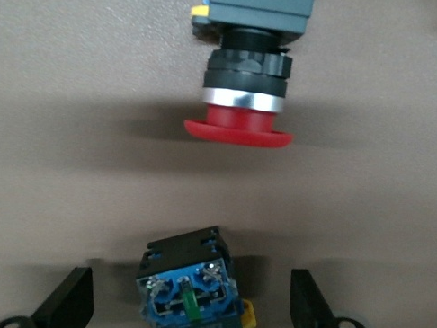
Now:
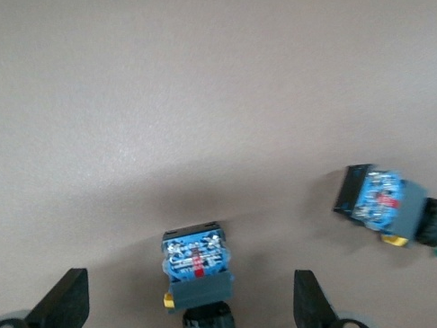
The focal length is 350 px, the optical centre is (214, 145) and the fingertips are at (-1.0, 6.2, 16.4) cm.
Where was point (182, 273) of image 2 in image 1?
out of view
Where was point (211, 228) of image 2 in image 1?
out of view
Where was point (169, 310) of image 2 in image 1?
[197, 20]
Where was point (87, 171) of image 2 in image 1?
out of view
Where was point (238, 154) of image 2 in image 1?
out of view
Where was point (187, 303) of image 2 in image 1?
[231, 13]
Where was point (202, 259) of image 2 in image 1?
out of view
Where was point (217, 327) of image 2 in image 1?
[262, 69]
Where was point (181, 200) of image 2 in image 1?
out of view
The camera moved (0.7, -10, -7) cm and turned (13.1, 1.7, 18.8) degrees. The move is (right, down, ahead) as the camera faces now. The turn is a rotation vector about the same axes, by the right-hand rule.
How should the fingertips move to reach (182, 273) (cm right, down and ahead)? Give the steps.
Same point in image 1: out of view, so can't triangulate
Estimated depth ~ 18.8 cm
Right of the camera = (x - centre x) * depth / focal length = (182 - 214) * 18.8 / 350 = -1.7 cm
Down from the camera = (y - centre y) * depth / focal length = (273 - 145) * 18.8 / 350 = 6.9 cm
From the fingertips = (right, down, depth) - fingertips = (-1.7, 6.9, 18.8) - (-1.0, 6.2, 16.4) = (-0.7, 0.7, 2.4) cm
Between the fingers? no
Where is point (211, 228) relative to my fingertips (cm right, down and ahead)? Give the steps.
Same point in image 1: out of view, so can't triangulate
Estimated depth ~ 19.7 cm
Right of the camera = (x - centre x) * depth / focal length = (211 - 214) * 19.7 / 350 = -0.2 cm
Down from the camera = (y - centre y) * depth / focal length = (228 - 145) * 19.7 / 350 = 4.7 cm
From the fingertips = (right, down, depth) - fingertips = (-0.2, 4.7, 19.7) - (-1.0, 6.2, 16.4) = (0.8, -1.5, 3.3) cm
Between the fingers? no
